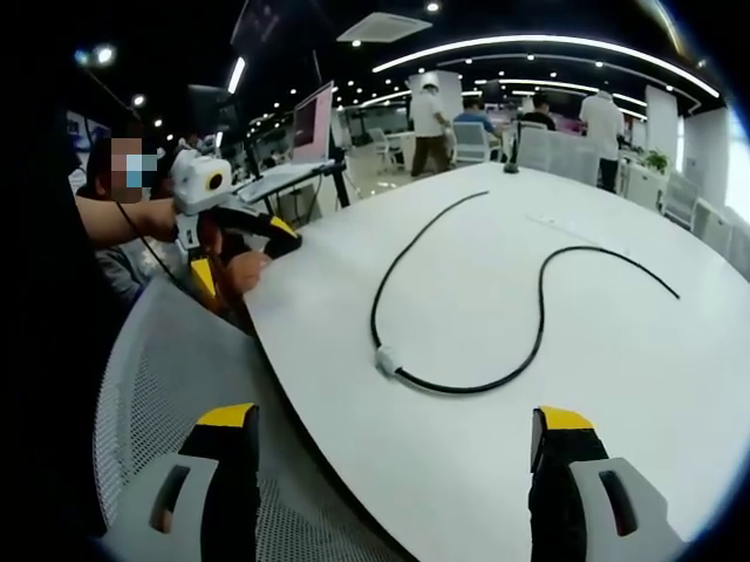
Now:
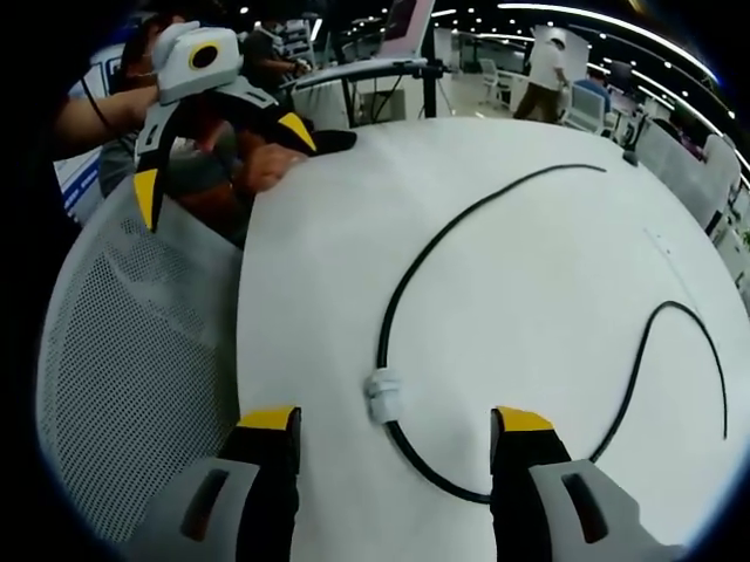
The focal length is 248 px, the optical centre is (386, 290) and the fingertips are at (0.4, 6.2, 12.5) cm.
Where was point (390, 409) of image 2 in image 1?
[394, 361]
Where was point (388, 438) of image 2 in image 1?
[401, 382]
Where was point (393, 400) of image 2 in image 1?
[394, 356]
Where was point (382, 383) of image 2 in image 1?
[383, 351]
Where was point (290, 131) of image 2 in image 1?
[280, 230]
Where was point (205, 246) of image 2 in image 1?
[224, 332]
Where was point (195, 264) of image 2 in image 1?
[221, 344]
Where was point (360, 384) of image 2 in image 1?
[371, 363]
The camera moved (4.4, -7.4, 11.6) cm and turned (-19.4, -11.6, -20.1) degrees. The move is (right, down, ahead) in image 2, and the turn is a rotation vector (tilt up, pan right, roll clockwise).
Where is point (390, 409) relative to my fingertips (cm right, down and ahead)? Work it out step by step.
In image 1: (394, 361)
Lens distortion: small
Corrected for the turn = (394, 361) rotated by (19.4, 11.6, 20.1) degrees = (433, 284)
Shift in y = 284 - 409 = -125 px
Pixels from centre = 284 - 290 = -6 px
Depth = (focal length · move down - pixels from centre · move ahead) / shift = (248 · (-7.4) - (-6) · 11.6) / (-125) = (-1835.2 - (-69.6)) / (-125) = -1765.6 / (-125) = 14.1 cm
Right of the camera ≈ 0.3 cm
Down from the camera ≈ 7.3 cm
Offset = (right, down, depth) - fingertips = (0.3, 7.3, 14.1) - (0.4, 6.2, 12.5) = (-0.1, 1.1, 1.6) cm
Between the fingers? no
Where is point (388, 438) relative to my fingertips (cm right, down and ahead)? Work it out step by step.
In image 1: (401, 382)
Lens distortion: too large to triangulate
Depth by eye ≈ 13.6 cm
Right of the camera ≈ 0.1 cm
Down from the camera ≈ 9.3 cm
Offset = (right, down, depth) - fingertips = (0.1, 9.3, 13.6) - (0.4, 6.2, 12.5) = (-0.3, 3.1, 1.1) cm
Between the fingers? no
